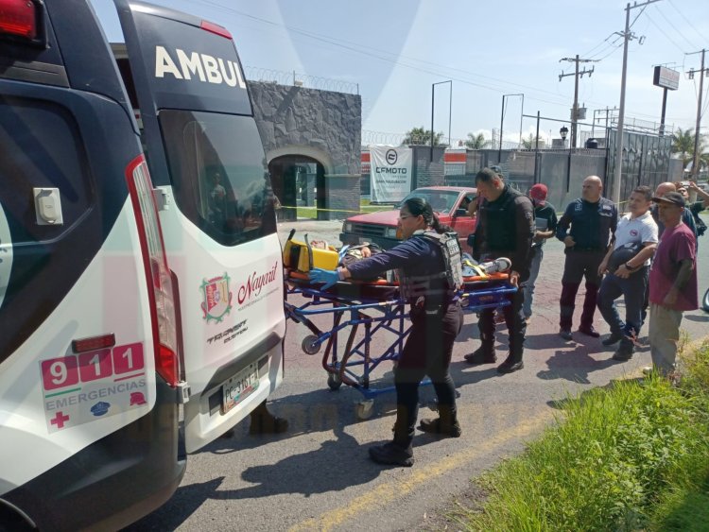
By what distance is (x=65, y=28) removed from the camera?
2010 millimetres

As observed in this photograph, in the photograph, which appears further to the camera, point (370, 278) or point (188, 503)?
point (370, 278)

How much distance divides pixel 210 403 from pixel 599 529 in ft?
6.60

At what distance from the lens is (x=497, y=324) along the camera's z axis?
288 inches

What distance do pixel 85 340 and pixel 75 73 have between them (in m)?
0.97

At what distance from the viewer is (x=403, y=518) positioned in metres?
3.08

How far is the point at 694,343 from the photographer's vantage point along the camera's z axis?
6.16 meters

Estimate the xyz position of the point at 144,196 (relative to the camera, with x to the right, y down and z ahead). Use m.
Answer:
(-0.83, -0.27, 2.19)

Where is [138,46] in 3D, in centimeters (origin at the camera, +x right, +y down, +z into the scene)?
(-113, -115, 293)

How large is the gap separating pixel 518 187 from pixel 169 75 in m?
21.7

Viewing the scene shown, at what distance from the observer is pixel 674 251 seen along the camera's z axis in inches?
179

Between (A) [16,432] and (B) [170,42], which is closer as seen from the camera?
(A) [16,432]

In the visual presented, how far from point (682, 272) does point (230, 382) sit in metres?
3.68

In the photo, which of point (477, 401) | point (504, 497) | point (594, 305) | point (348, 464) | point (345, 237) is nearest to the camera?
point (504, 497)

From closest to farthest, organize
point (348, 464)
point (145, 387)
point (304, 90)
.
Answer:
point (145, 387) → point (348, 464) → point (304, 90)

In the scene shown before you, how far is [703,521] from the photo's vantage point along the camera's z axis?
257 centimetres

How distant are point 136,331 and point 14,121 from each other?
0.84 meters

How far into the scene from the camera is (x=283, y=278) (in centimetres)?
375

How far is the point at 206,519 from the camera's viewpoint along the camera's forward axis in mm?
3033

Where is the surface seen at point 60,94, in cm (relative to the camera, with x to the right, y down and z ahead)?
(-105, -61, 199)

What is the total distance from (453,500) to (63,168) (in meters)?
2.65

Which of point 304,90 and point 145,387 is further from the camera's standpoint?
point 304,90

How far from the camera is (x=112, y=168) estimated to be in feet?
6.86
